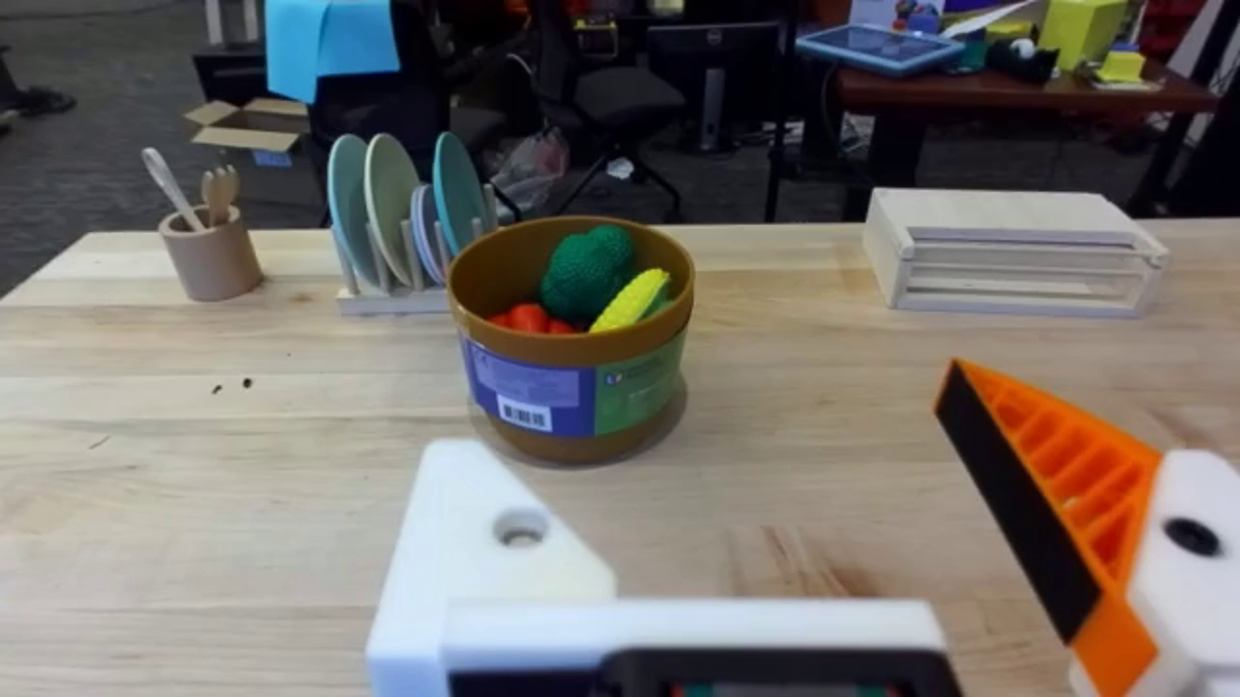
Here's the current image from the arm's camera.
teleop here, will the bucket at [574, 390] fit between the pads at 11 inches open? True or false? True
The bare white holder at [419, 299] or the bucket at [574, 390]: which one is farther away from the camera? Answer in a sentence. It's the bare white holder.
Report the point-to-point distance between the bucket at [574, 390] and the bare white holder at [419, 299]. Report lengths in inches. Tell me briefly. 8.9 inches or so.
